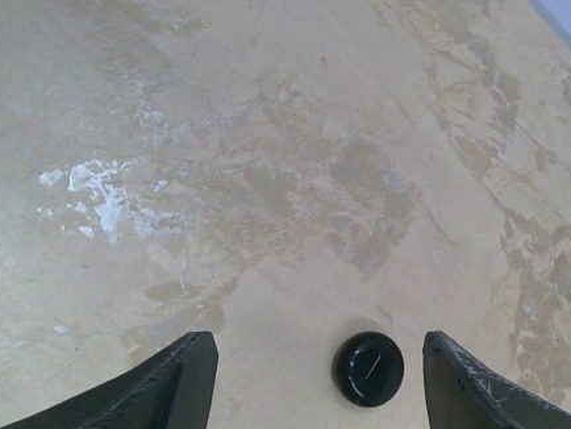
**Tell me how far into the scene the case at (x=367, y=366) sits, measured from the camera.**
Maybe 31.7 cm.

**Tell me how far into the scene point (x=459, y=204) sits, measured from the camera.**
Maybe 38.6 cm.

**Tell me how far into the scene point (x=405, y=30) sits, measured from the camera.**
Maybe 38.7 cm.

**Tell me how far into the scene point (x=138, y=323) sits, measured from the camera.**
Maybe 28.9 cm.

**Tell me how far into the scene point (x=525, y=3) sits, measured from the camera.**
Maybe 44.4 cm.

